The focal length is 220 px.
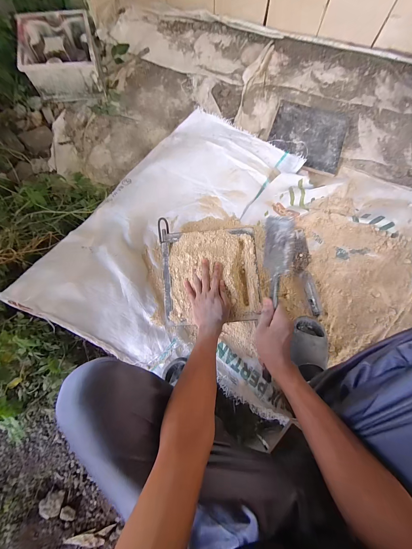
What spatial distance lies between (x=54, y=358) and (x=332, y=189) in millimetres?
961

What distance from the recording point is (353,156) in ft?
2.40

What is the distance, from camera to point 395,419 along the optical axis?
11.46 inches

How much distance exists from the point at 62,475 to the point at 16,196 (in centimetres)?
75.9

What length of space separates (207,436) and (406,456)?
0.826ft

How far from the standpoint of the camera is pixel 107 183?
752 mm

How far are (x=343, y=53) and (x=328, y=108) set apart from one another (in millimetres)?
242

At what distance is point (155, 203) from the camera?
711mm

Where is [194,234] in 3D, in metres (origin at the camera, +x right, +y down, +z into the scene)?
(-0.030, -0.106, 0.578)

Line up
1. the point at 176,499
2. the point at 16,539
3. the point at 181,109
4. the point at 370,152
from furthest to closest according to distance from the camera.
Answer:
the point at 181,109, the point at 370,152, the point at 16,539, the point at 176,499

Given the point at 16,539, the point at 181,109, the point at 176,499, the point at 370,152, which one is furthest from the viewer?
the point at 181,109

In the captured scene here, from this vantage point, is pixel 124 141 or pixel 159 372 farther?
pixel 124 141

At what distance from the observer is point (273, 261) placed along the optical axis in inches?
15.10

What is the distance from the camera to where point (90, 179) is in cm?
74.8

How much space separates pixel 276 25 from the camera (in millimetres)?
815

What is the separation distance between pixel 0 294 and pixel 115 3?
1162 millimetres

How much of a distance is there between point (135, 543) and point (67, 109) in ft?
3.73

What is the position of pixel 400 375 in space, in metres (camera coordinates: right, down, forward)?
(0.263, 0.137, 0.299)

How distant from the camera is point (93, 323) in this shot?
602mm

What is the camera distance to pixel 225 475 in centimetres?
28.8

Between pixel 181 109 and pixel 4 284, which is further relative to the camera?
pixel 181 109

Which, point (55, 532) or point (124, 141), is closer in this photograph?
point (55, 532)

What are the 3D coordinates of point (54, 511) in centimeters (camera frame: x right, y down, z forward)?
(-37.6, 58.8, 54.6)
